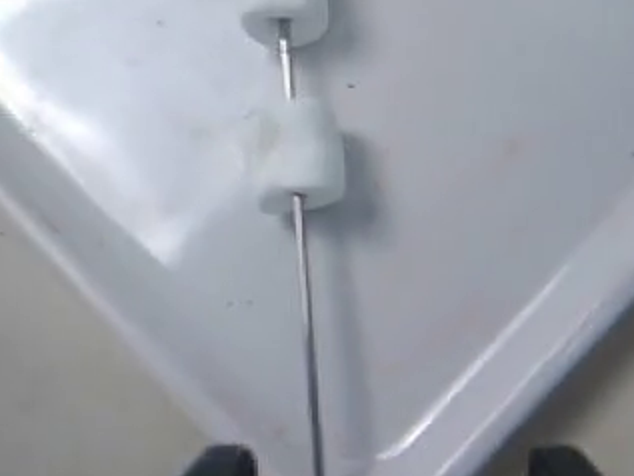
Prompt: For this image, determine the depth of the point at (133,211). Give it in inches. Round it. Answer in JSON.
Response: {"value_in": 11}

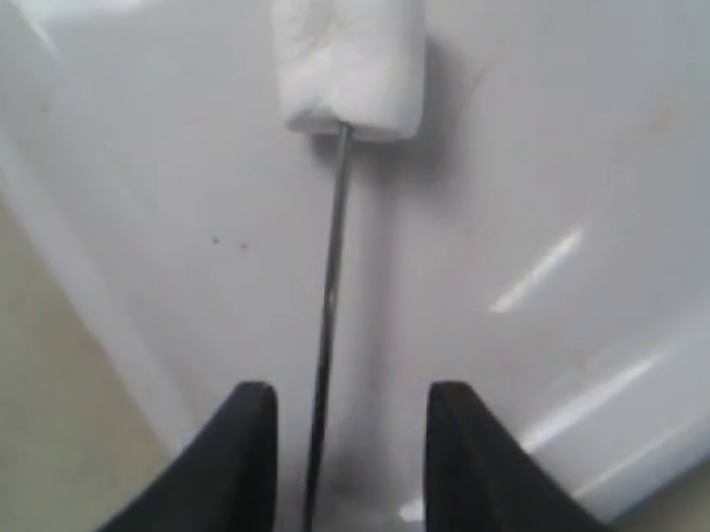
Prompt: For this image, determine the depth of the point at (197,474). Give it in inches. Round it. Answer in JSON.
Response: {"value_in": 3}

